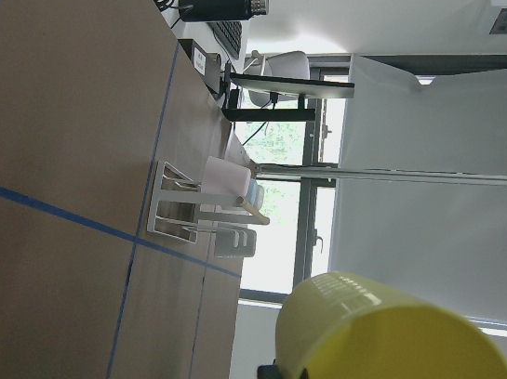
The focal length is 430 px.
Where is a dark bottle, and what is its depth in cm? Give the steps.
Pixel: (220, 6)
Edge pixels: (179, 8), (267, 5)
Span in the image = √((267 - 179)² + (8 - 5)²) = 88 px
True span ≈ 22.7 cm
Distance = focal length · true span / span in the image = 430 · 22.7 / 88 = 110.9 cm
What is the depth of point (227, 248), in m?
0.838
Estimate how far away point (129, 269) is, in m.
0.722
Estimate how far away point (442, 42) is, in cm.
280.7
